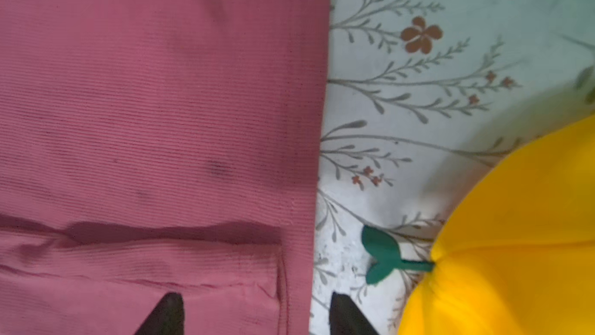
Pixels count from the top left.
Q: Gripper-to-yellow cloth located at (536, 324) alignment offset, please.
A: 9.2 cm right; 0.3 cm down
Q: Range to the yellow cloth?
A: 9.5 cm
